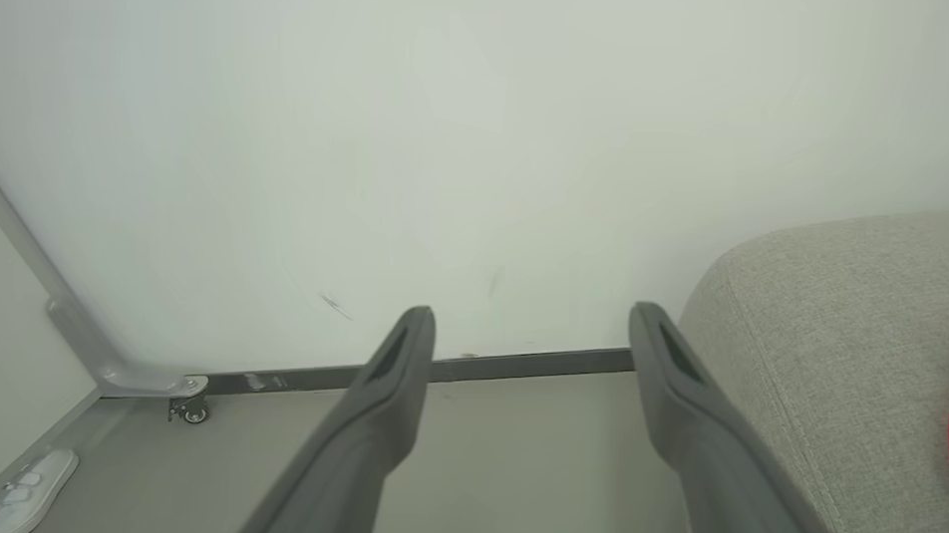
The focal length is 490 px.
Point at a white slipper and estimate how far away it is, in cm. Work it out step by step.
Position in the image: (22, 498)
Endpoints: (7, 482), (40, 519)
Size in the image = sqrt((40 - 7)**2 + (519 - 482)**2) = 50 px
Physical size ~ 7.3 cm
Distance from the camera = focal length * physical size / size in the image = 490 * 7.3 / 50 = 71.5 cm
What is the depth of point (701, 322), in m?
0.392
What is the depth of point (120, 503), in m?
0.718
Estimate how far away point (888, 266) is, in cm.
31.0
